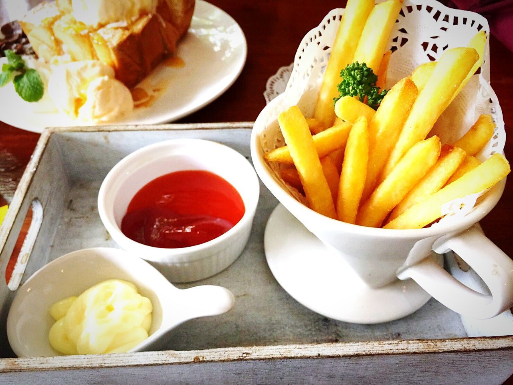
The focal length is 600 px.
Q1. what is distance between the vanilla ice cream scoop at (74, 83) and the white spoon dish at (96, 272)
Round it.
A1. 6 inches.

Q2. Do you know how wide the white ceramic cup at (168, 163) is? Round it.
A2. 3 inches.

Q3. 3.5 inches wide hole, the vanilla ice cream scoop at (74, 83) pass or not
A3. Yes.

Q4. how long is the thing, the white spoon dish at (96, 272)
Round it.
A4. 4 inches.

